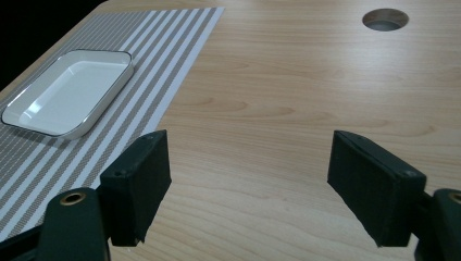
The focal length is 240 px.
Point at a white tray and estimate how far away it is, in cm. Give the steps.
Location: (67, 92)
Opposite edges: (33, 130), (121, 51)
Apparent size = sqrt((121 - 33)^2 + (130 - 51)^2) = 118 px
True size: about 15.9 cm
Depth = focal length * true size / apparent size = 240 * 15.9 / 118 = 32.3 cm
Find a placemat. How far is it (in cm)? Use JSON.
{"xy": [163, 49], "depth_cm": 35.6}
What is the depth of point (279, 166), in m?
0.21
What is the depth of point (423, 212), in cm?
6.3
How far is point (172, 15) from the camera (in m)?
0.42
